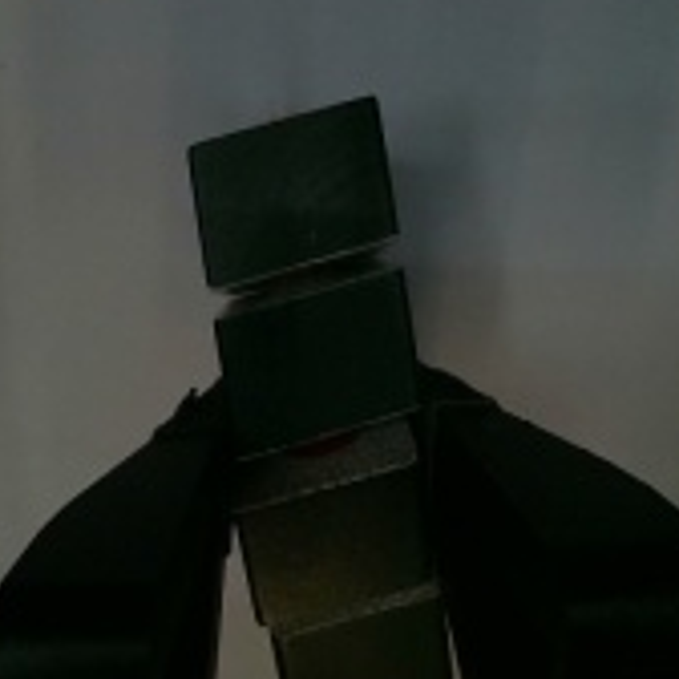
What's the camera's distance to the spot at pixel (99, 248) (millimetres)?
approx. 163 millimetres
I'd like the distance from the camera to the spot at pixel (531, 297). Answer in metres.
approx. 0.15 metres
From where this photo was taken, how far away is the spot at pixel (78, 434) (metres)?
approx. 0.18 metres
